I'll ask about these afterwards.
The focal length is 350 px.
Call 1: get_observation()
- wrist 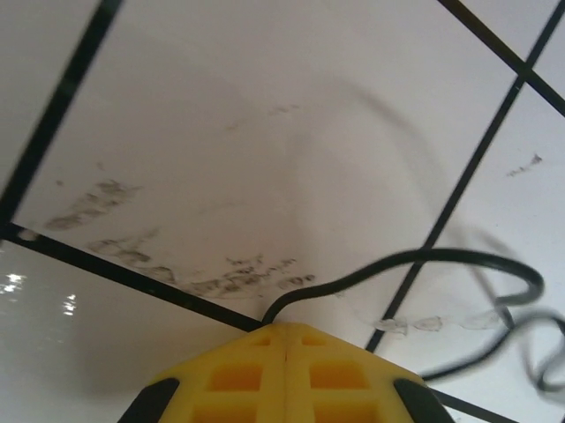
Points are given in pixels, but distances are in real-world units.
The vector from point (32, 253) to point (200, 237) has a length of 36 millimeters.
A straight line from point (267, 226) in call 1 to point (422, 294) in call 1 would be 54 millimeters long.
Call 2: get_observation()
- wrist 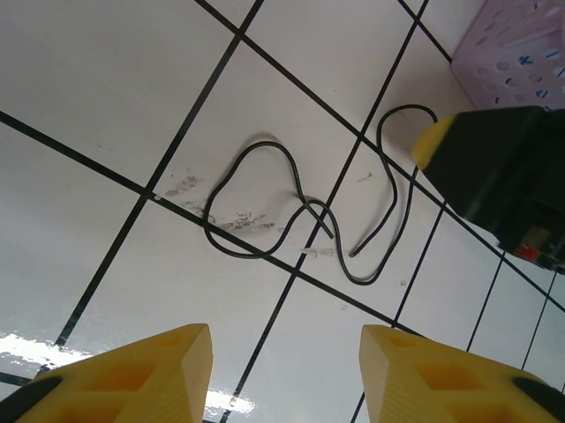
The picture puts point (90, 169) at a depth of 162 millimeters.
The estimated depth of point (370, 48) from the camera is 232 millimeters.
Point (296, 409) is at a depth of 226 millimeters.
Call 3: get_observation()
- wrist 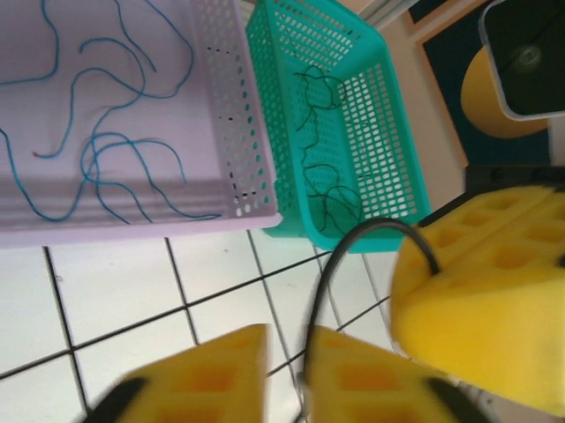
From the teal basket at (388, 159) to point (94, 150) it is 397 millimeters.
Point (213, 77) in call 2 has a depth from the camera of 185 millimeters.
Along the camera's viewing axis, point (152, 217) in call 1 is 81 millimeters out.
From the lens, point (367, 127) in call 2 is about 236 millimeters away.
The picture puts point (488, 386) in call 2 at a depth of 62 millimeters.
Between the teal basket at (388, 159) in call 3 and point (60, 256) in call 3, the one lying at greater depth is the teal basket at (388, 159) in call 3.
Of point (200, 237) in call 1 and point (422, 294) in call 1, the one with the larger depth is point (422, 294) in call 1.
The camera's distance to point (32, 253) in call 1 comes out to 76 millimeters.
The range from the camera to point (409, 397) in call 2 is 61 millimeters.
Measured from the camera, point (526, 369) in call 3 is 74 millimeters away.
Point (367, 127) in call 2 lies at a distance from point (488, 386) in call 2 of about 197 millimeters.
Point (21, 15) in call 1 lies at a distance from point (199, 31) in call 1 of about 34 millimeters.
